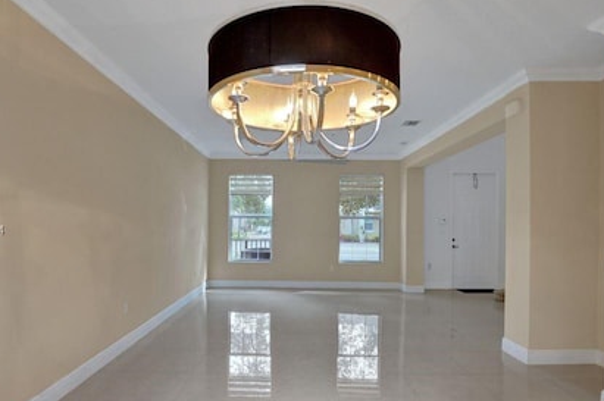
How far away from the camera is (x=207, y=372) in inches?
144

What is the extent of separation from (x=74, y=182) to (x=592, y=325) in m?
4.65

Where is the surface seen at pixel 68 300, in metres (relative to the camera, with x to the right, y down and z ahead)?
(-1.74, 0.75, 3.20)

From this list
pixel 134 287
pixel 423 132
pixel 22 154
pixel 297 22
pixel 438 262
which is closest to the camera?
pixel 297 22

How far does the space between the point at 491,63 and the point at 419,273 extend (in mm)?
5126

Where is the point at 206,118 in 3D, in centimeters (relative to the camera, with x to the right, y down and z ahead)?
(-126, -106, 587)

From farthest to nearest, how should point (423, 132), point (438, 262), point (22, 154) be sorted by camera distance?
1. point (438, 262)
2. point (423, 132)
3. point (22, 154)

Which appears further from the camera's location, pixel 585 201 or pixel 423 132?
pixel 423 132

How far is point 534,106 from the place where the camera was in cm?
411

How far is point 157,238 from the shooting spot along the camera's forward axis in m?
5.38

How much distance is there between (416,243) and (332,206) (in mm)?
1758

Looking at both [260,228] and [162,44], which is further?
[260,228]

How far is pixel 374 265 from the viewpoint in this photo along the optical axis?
8791mm

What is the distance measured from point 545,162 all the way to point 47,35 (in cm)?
412

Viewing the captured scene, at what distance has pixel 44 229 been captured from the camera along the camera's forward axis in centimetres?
292

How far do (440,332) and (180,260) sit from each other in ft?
12.2

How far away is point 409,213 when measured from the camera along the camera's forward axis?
27.6ft

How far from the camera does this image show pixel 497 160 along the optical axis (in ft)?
28.9

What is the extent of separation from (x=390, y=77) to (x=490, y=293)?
26.1 feet

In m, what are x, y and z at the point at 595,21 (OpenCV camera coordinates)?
(2.00, -1.21, 3.17)

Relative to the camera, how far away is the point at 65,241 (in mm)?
3192

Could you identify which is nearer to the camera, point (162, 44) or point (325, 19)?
point (325, 19)

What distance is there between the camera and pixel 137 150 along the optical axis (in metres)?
4.73
